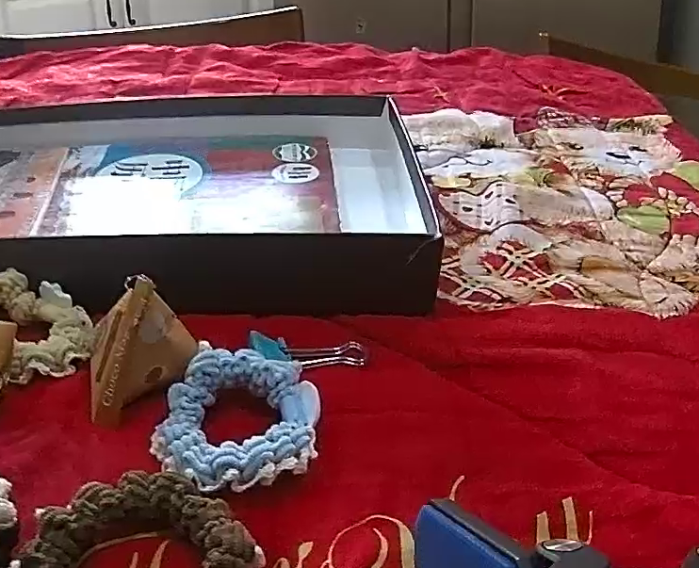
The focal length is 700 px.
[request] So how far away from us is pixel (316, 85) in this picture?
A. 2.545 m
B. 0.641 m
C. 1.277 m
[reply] B.
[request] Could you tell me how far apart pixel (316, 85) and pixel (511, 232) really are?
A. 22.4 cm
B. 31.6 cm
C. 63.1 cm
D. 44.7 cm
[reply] B.
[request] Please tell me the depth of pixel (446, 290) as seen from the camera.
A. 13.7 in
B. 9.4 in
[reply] A.
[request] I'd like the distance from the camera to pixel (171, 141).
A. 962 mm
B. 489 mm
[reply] B.
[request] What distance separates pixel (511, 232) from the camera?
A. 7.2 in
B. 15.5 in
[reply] B.
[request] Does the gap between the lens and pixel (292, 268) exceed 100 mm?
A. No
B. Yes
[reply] B.
